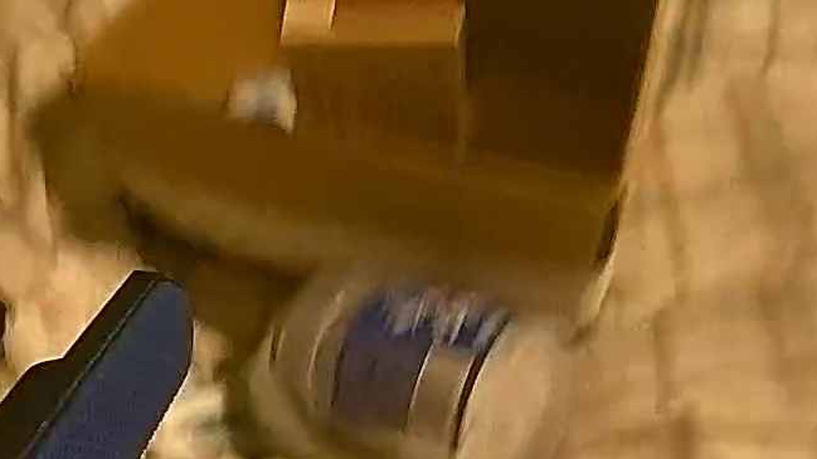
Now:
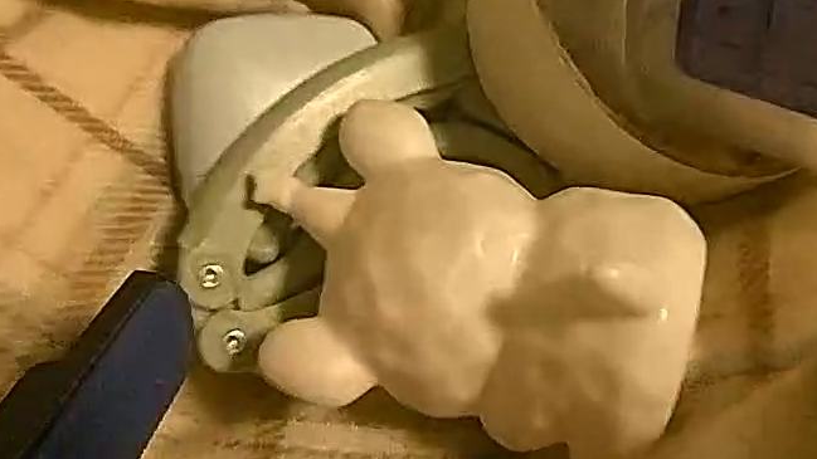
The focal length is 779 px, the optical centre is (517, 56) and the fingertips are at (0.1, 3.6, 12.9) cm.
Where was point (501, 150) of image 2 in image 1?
[255, 442]
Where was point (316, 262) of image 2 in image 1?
out of view
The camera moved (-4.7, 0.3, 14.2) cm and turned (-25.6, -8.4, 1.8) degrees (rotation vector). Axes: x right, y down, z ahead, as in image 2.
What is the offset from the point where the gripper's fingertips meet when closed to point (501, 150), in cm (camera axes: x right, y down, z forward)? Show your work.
Match in image 1: (255, 442)
Lens distortion: too large to triangulate
Estimated depth: about 15.6 cm
Right of the camera = (x - centre x) * depth / focal length = (501 - 517) * 15.6 / 779 = -0.3 cm
Down from the camera = (y - centre y) * depth / focal length = (150 - 56) * 15.6 / 779 = 1.9 cm
From the fingertips = (right, down, depth) - fingertips = (-0.3, 1.9, 15.6) - (0.1, 3.6, 12.9) = (-0.4, -1.7, 2.7) cm
Between the fingers? no
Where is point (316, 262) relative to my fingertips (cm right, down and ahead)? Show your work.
Match in image 1: out of view, so can't triangulate
Estimated depth: about 13.6 cm
Right of the camera: about -3.7 cm
Down from the camera: about 3.8 cm
From the fingertips = (right, down, depth) - fingertips = (-3.7, 3.8, 13.6) - (0.1, 3.6, 12.9) = (-3.8, 0.2, 0.7) cm
Between the fingers? maybe
